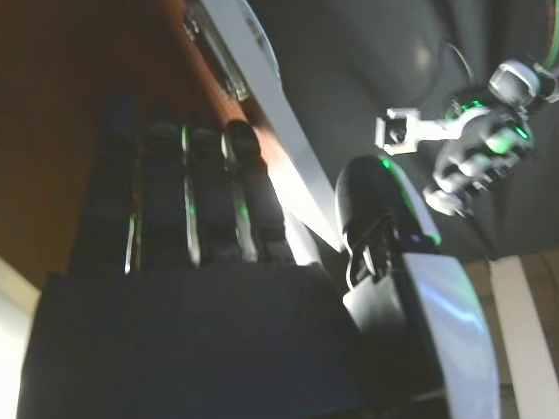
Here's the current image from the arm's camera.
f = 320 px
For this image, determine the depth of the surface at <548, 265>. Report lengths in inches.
69.3 inches
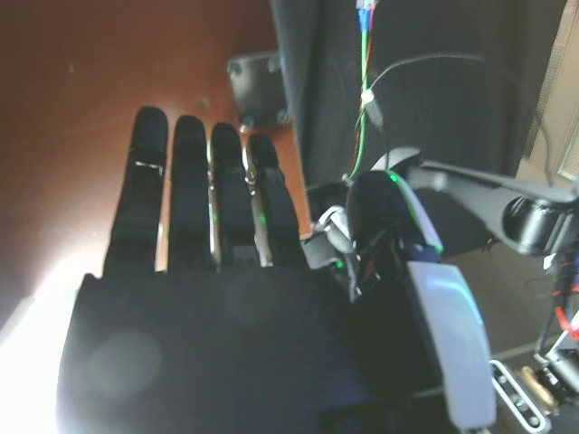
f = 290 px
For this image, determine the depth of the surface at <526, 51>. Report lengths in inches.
34.6 inches
